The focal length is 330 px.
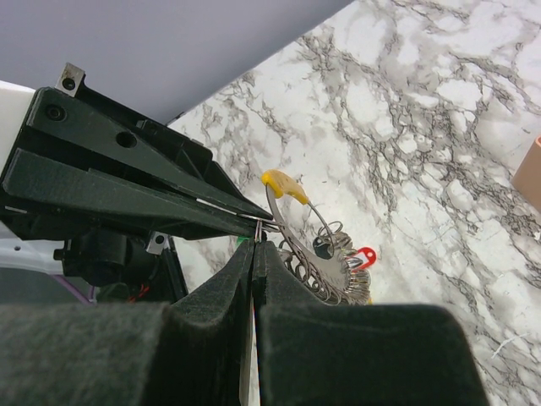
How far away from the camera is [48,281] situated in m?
0.561

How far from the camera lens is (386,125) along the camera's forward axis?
45.3 cm

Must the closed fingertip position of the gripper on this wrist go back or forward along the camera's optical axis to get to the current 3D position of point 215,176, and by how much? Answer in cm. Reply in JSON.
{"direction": "forward", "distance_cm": 5.7}

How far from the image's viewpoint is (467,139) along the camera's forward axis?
40.6 cm

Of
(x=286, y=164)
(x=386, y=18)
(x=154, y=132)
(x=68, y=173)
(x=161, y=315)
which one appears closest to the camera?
(x=161, y=315)

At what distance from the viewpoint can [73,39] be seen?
49.0 centimetres

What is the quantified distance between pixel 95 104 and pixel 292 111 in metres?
0.371

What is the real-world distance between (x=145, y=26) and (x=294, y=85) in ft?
0.820

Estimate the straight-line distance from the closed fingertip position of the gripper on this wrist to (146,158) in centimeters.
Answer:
6.5

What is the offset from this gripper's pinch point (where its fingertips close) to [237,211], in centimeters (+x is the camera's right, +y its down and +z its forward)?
(-1.0, -1.5, 1.0)

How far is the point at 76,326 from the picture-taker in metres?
0.033

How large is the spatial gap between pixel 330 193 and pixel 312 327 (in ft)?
1.380

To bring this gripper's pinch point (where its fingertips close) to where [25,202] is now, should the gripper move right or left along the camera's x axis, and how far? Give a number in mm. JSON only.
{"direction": "left", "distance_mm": 108}

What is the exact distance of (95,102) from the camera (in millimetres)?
186

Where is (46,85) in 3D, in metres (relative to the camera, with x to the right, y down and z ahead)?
(-0.361, -0.191, 0.525)

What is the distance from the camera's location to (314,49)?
1.825 ft

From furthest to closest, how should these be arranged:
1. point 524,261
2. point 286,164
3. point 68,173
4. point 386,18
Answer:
1. point 386,18
2. point 286,164
3. point 524,261
4. point 68,173

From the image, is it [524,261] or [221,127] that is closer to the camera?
[524,261]

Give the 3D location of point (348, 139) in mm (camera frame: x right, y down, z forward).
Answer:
(107, -90, 466)

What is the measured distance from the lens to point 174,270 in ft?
1.596

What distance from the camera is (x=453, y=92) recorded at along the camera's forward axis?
43.5cm

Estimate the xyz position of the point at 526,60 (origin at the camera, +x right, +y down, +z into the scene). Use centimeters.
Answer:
(32.2, -18.2, 41.6)

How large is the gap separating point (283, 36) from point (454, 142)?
0.370m

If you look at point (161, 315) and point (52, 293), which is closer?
point (161, 315)

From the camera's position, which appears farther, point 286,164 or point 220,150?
point 220,150

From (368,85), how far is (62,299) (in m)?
0.591

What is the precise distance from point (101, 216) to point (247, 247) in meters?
0.079
